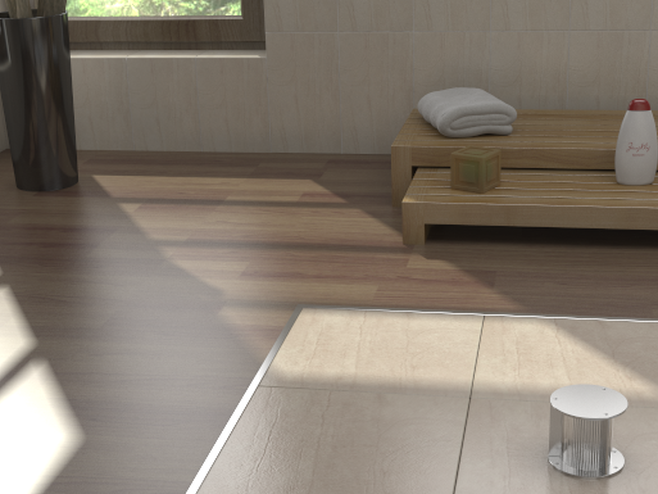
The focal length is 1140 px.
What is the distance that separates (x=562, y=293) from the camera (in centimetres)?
314

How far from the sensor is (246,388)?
264cm

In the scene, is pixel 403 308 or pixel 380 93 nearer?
pixel 403 308

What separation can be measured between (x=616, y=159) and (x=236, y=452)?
1.83 meters

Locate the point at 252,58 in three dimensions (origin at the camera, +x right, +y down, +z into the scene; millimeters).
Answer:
(-316, -773, 4668)

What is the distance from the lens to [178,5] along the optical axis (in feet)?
15.9

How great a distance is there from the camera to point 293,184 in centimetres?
430

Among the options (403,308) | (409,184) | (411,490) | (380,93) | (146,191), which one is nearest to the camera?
(411,490)

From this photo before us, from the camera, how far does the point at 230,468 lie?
7.50 feet

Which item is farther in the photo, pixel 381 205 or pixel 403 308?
pixel 381 205

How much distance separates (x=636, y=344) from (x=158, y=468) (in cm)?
123

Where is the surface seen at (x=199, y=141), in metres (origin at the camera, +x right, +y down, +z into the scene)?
(-0.55, -0.45, 4.83)

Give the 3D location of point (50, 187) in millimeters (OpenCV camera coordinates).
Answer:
(-1055, -224, 4316)

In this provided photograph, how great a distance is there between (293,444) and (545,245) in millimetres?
1437

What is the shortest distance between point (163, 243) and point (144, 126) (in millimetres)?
1305

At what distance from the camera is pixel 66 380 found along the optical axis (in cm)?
271

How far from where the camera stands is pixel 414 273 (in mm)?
3326

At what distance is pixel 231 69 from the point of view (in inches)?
185

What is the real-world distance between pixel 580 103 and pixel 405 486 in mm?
2633

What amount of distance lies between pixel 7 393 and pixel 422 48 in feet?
8.05

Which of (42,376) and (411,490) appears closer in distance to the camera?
(411,490)

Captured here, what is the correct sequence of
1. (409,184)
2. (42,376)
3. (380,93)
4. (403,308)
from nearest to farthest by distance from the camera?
(42,376) → (403,308) → (409,184) → (380,93)

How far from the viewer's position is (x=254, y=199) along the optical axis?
162 inches
